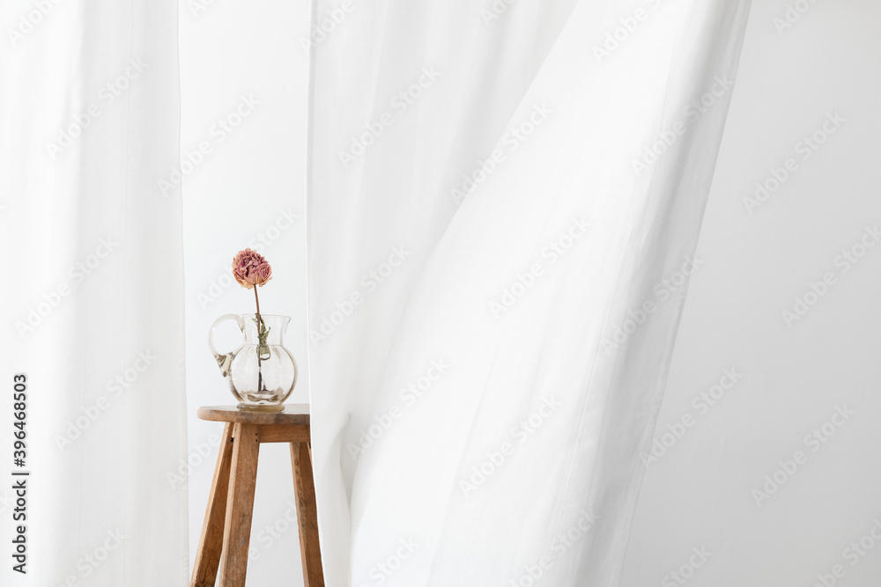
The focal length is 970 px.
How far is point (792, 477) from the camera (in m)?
1.95
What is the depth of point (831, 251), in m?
1.98
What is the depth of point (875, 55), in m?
1.97
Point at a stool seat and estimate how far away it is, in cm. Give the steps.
Location: (255, 416)
Edge pixels: (196, 414), (308, 416)
Size in the image = √((308 - 196)² + (416 - 414)²) = 112 px
Real size ≈ 18.8 cm
Depth = focal length × real size / size in the image = 970 × 18.8 / 112 = 162.8 cm
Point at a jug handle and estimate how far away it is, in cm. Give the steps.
Location: (210, 341)
Edge pixels: (221, 373), (228, 314)
Size in the image = √((228 - 221)² + (373 - 314)²) = 59 px
Real size ≈ 10.9 cm
Depth = focal length × real size / size in the image = 970 × 10.9 / 59 = 179.2 cm
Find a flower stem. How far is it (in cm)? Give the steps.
Location: (258, 345)
Edge pixels: (255, 285), (261, 391)
Size in the image = √((261 - 255)² + (391 - 285)²) = 106 px
Real size ≈ 19.1 cm
Depth = focal length × real size / size in the image = 970 × 19.1 / 106 = 174.8 cm
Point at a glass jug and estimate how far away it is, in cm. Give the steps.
Location: (257, 363)
Edge pixels: (244, 314), (270, 411)
Size in the image = √((270 - 244)² + (411 - 314)²) = 100 px
Real size ≈ 18.2 cm
Depth = focal length × real size / size in the image = 970 × 18.2 / 100 = 176.5 cm
